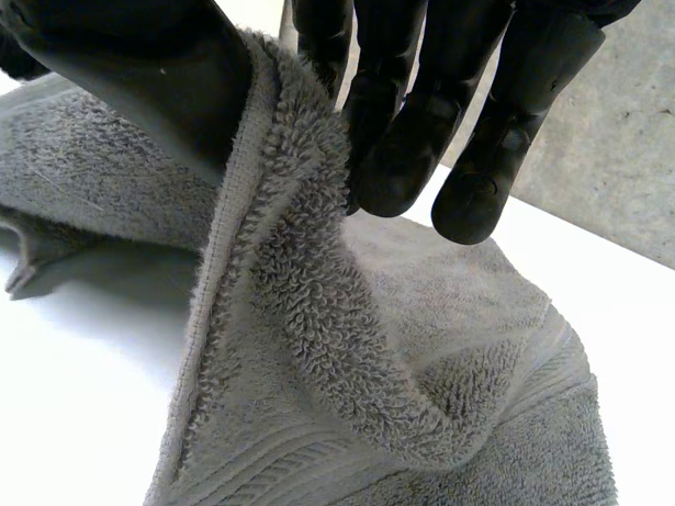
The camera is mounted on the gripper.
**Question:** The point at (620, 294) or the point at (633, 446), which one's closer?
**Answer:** I'd say the point at (633, 446).

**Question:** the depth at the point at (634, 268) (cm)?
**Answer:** It's about 51.4 centimetres away.

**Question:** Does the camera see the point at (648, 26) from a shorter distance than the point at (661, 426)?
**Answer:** No

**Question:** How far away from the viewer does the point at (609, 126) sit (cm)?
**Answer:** Approximately 55.5 centimetres.

